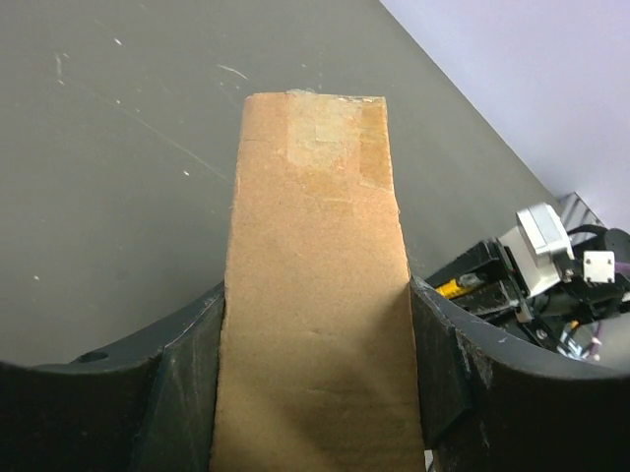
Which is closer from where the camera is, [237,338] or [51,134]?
[237,338]

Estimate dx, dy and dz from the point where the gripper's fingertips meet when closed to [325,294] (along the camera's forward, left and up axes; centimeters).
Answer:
(-2.8, -0.1, 0.1)

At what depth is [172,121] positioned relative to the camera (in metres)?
0.436

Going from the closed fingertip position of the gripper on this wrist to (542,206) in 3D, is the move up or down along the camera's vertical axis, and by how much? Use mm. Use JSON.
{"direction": "up", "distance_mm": 43}

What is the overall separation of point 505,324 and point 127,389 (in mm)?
363

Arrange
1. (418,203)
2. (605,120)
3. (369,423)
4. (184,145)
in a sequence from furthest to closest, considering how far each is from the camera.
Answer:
(605,120)
(418,203)
(184,145)
(369,423)

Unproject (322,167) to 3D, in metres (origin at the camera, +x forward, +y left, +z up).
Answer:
(0.144, -0.001, 0.026)

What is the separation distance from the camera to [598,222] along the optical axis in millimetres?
777

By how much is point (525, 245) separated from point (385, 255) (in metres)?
0.242

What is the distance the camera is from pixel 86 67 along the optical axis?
1.365 ft

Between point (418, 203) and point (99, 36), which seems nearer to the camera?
point (99, 36)

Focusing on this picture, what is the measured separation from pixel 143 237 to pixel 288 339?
0.299 metres

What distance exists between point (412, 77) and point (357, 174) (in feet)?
2.129

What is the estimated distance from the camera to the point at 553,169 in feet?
2.561

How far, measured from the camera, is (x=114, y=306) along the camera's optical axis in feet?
1.080

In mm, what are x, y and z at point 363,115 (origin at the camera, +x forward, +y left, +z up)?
(159, -18, 50)

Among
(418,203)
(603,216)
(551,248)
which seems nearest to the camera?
(551,248)

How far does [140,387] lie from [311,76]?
0.581 m

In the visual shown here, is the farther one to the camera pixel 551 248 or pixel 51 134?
pixel 51 134

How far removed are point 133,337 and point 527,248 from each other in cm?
31.5

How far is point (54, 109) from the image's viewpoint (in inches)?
14.95

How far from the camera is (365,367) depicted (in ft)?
0.375

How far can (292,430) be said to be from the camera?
105mm

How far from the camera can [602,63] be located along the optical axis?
649 millimetres

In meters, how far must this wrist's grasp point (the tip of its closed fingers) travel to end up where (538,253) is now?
0.217

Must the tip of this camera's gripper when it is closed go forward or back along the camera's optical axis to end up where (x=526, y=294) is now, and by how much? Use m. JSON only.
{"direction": "forward", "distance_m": 0.175}

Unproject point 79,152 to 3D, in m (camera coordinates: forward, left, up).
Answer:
(0.372, 0.236, 0.082)
